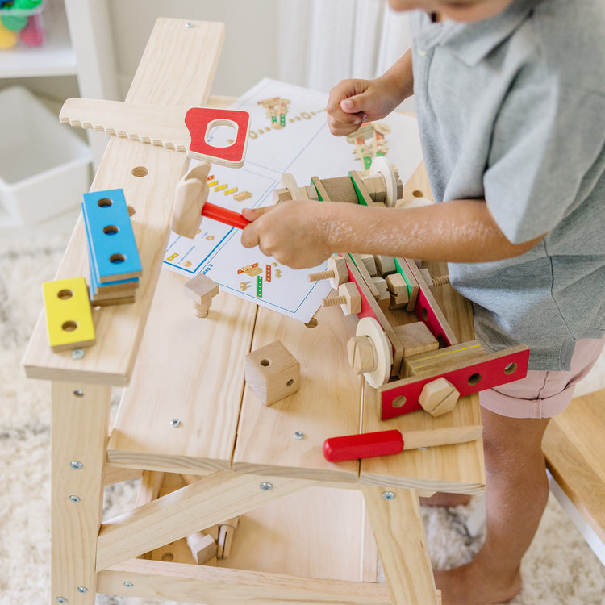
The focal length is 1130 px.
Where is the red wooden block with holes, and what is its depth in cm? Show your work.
Location: (459, 378)
Edge pixels: (380, 402), (528, 359)
Apparent size = sqrt((528 - 380)^2 + (402 - 359)^2) = 154 px
Real size ≈ 15.8 cm
Depth = focal length * real size / apparent size = 1130 * 15.8 / 154 = 115.9 cm
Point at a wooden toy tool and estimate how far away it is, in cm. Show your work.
Location: (164, 126)
Edge pixels: (62, 108), (246, 140)
Apparent size = sqrt((246 - 62)^2 + (140 - 108)^2) = 187 px
Real size ≈ 20.8 cm
Depth = focal length * real size / apparent size = 1130 * 20.8 / 187 = 125.7 cm
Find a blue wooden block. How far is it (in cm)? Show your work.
Location: (110, 235)
Edge pixels: (100, 191), (120, 279)
Apparent size = sqrt((120 - 100)^2 + (279 - 191)^2) = 90 px
Real size ≈ 8.7 cm
Depth = focal length * real size / apparent size = 1130 * 8.7 / 90 = 109.2 cm
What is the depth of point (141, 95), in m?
1.325
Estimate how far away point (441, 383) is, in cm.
112.7
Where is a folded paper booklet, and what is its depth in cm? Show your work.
Location: (263, 171)
Edge pixels: (214, 280), (326, 96)
Apparent size = sqrt((326 - 214)^2 + (280 - 96)^2) = 215 px
Real size ≈ 27.6 cm
Depth = focal length * real size / apparent size = 1130 * 27.6 / 215 = 145.1 cm
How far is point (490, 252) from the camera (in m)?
1.066
